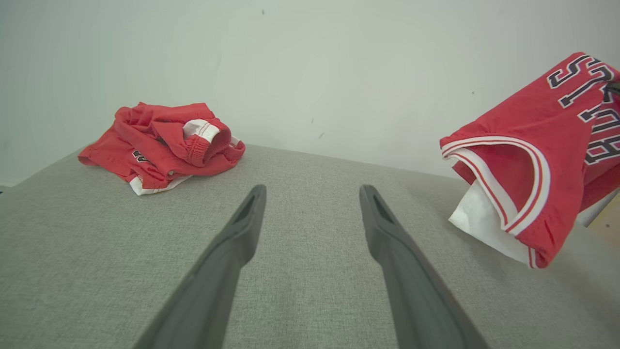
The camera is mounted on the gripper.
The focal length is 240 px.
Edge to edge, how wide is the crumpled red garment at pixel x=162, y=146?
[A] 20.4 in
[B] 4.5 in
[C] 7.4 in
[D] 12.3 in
[B] 4.5 in
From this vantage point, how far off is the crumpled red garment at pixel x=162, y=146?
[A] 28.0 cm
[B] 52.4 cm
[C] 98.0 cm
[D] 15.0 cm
[A] 28.0 cm
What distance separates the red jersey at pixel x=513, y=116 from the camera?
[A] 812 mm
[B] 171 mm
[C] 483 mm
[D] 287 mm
[D] 287 mm
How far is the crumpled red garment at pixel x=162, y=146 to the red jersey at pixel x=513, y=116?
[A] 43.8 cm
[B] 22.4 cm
[A] 43.8 cm
